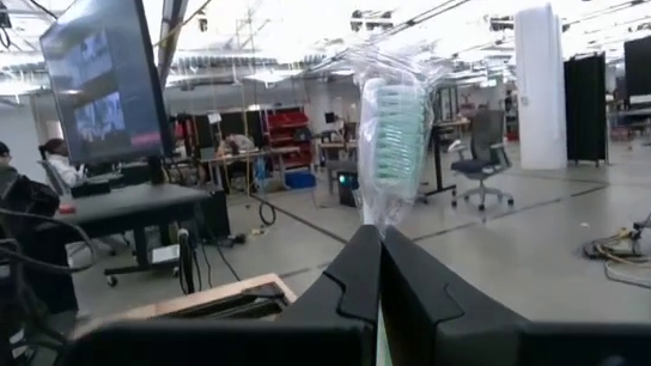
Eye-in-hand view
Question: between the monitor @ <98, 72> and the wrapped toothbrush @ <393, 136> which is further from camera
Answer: monitor

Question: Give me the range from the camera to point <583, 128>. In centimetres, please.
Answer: 519.4

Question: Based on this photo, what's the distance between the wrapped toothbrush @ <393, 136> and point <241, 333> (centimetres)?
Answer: 7.1

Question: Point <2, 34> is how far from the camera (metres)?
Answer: 4.482

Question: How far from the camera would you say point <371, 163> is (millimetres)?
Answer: 100

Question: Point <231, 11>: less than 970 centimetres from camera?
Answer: Yes.

